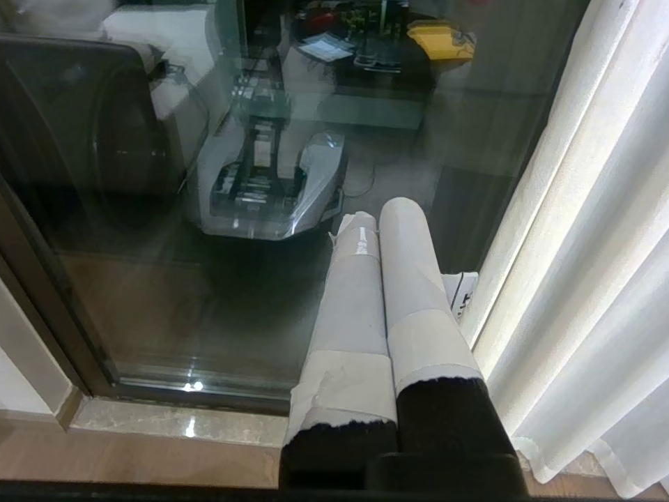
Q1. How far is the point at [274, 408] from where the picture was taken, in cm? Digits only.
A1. 114.3

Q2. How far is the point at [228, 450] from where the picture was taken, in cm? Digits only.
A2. 109.5

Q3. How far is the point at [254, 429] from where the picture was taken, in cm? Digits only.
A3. 112.0

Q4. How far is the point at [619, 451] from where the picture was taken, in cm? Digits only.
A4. 102.7

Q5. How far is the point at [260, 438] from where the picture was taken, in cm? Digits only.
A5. 110.1

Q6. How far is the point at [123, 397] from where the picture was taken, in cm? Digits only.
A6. 115.1

